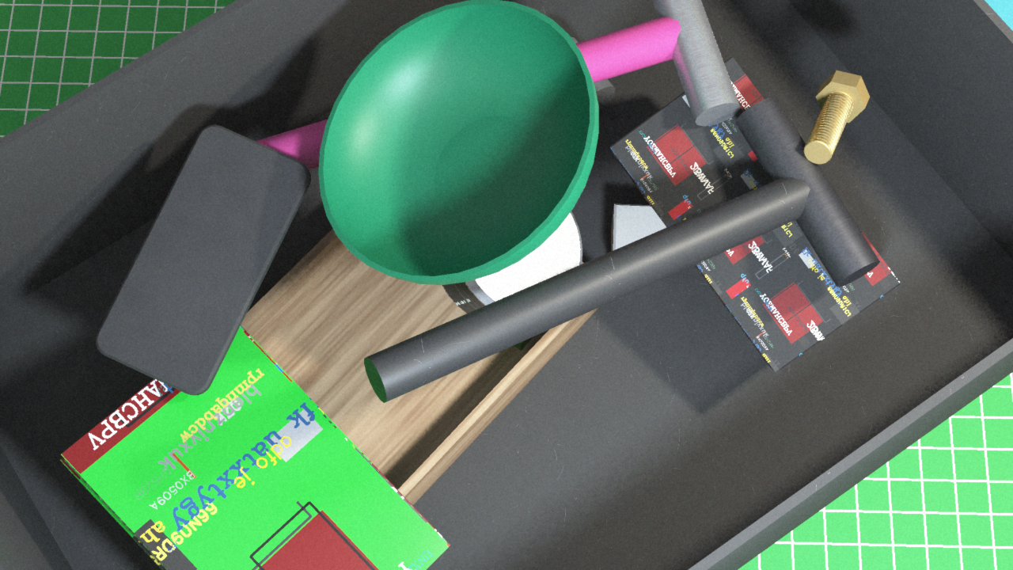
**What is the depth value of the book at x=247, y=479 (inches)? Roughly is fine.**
33in

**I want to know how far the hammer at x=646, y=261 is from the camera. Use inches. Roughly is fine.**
31in

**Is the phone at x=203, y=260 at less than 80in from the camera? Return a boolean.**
true

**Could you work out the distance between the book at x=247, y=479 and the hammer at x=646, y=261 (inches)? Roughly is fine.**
10in

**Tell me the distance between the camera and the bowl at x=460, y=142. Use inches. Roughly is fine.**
33in

